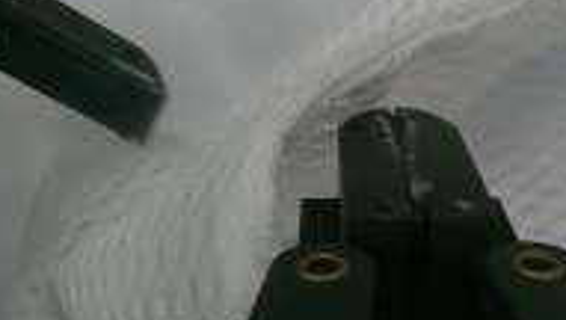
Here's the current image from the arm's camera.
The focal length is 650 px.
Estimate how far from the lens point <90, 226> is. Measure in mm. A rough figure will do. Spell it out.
Two hundred twelve millimetres
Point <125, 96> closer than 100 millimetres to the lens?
No
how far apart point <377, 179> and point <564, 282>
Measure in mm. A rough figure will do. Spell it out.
Twenty-nine millimetres
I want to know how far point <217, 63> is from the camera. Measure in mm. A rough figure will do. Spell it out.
Two hundred twenty-nine millimetres
